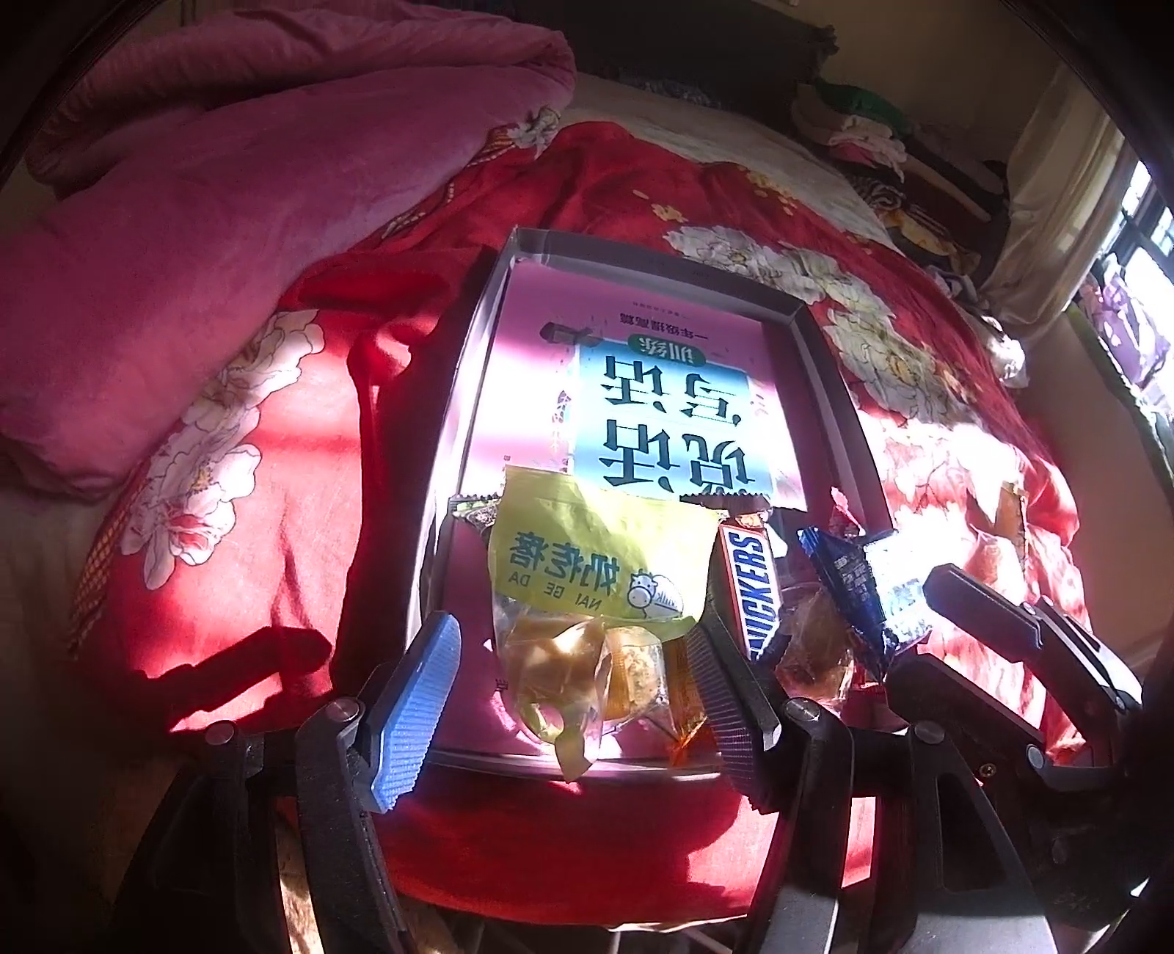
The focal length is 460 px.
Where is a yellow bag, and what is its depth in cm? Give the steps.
Position in the image: (587, 565)
Edges: (585, 616), (614, 490)
Apparent span = sqrt((614 - 585)^2 + (616 - 490)^2) = 129 px
True span: about 3.3 cm
Depth = focal length * true span / apparent span = 460 * 3.3 / 129 = 11.8 cm
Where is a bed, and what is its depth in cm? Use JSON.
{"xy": [257, 439], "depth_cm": 19.2}
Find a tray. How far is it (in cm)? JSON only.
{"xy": [829, 366], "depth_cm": 26.1}
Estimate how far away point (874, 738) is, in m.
0.065
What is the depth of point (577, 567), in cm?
11.5
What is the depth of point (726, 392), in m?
0.257
